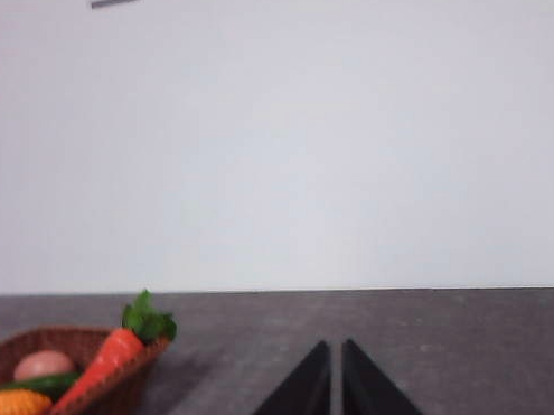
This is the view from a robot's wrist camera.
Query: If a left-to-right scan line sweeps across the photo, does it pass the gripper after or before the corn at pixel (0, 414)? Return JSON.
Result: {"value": "after"}
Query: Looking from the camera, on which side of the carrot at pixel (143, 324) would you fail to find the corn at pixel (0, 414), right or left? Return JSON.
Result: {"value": "right"}
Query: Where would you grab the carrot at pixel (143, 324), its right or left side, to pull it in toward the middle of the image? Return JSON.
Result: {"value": "right"}
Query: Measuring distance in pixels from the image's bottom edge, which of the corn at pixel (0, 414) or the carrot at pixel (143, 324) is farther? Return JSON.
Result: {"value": "the carrot"}
